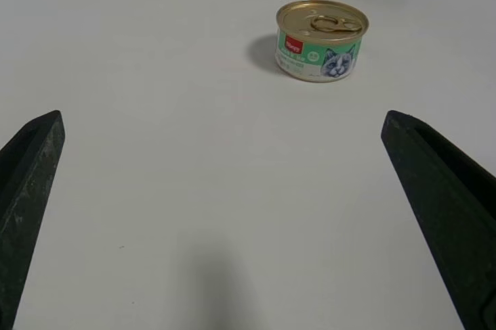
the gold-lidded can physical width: 2.3 in.
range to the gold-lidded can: 12.8 in.
